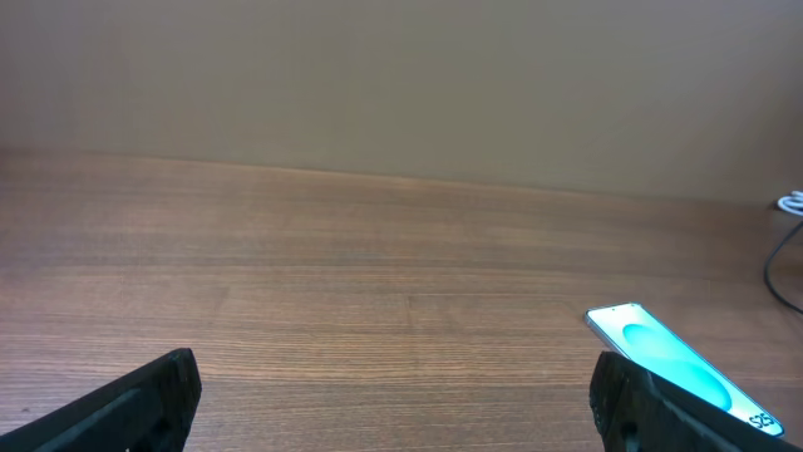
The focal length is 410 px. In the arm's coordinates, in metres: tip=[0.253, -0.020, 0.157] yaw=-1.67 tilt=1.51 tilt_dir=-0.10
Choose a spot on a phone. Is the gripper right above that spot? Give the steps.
Phone: at (622, 324)
Spot straight below the gripper: below the image
Error right in the image ≈ 0.231 m
Error up in the image ≈ 0.221 m
Image right, in the arm's axes = (cos(yaw), sin(yaw)) = (cos(-1.67), sin(-1.67)) = (-0.099, -0.995)
Image up, in the arm's axes = (-sin(yaw), cos(yaw)) = (0.995, -0.099)
Move = error right × image right + error up × image up = 0.231 × (-0.099, -0.995) + 0.221 × (0.995, -0.099) = (0.197, -0.252) m
Target = tip + move = (0.253, -0.020) + (0.197, -0.252) = (0.450, -0.272) m
Distance to move = √(0.197² + (-0.252)²) = 0.320 m
Lined up (within 0.02 m)? 0.320 ≥ 0.02, so no
